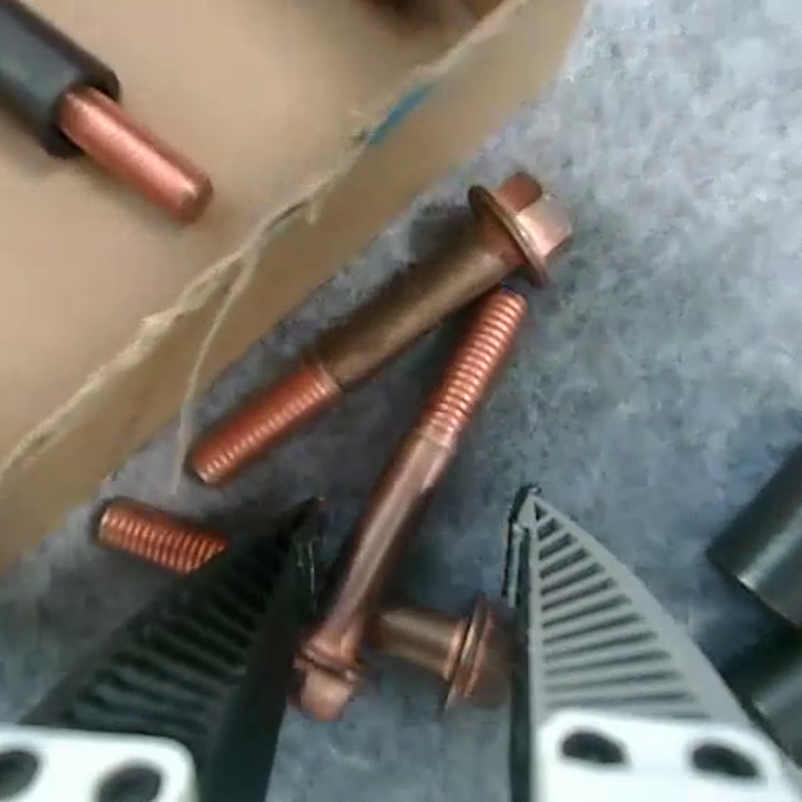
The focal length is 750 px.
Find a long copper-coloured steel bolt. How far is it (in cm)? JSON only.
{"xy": [328, 660], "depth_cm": 11.8}
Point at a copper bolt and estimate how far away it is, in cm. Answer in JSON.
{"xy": [465, 650], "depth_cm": 12.2}
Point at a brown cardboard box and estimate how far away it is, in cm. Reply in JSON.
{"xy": [24, 316], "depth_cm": 14.5}
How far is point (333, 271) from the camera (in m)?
0.137
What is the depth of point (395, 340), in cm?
13.0
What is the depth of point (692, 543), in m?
0.132
